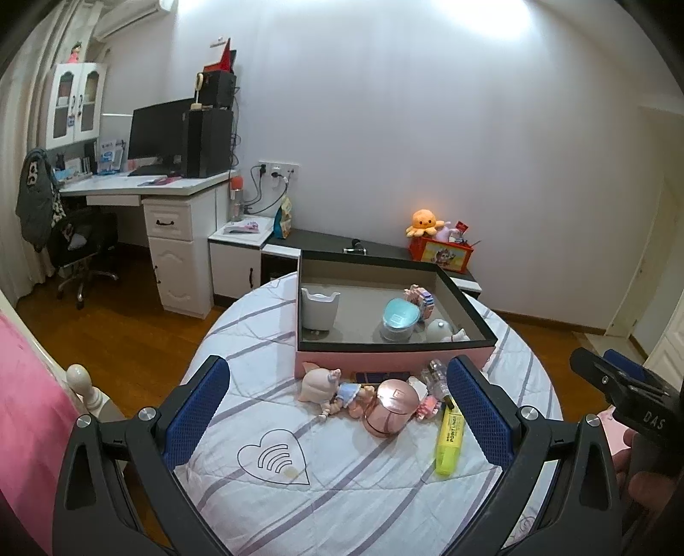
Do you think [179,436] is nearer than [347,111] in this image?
Yes

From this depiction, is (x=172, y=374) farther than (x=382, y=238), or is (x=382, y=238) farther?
(x=382, y=238)

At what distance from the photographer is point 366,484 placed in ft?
0.631

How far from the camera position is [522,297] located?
1.692 metres

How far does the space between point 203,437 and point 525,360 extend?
49.8 centimetres

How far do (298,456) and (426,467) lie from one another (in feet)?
0.432

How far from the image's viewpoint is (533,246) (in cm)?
148.7

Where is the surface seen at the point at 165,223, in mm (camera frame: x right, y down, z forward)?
(-803, -275, 1037)

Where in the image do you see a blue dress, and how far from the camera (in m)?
(334, 391), 0.264 m

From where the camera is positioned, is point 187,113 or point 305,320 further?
point 187,113

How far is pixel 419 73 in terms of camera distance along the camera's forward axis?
1073 millimetres

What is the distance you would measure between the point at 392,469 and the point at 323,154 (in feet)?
4.816

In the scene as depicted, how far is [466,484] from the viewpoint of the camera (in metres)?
0.188

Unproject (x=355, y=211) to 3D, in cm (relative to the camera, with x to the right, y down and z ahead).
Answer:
(11.8, -41.0, 151.2)

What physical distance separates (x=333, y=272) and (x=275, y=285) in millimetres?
110

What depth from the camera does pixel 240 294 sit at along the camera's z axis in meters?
1.407

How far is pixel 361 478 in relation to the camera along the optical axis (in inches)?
7.78

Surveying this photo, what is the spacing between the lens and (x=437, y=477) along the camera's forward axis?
0.200 m
